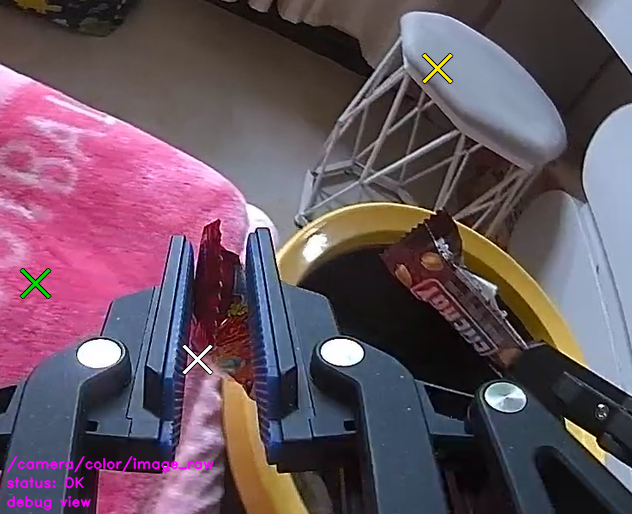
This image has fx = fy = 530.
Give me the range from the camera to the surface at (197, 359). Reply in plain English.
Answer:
It's 26.2 cm away.
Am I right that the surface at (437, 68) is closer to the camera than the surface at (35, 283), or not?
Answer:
no
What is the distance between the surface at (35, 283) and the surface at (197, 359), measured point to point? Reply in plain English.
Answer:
Looks like 8.9 cm.
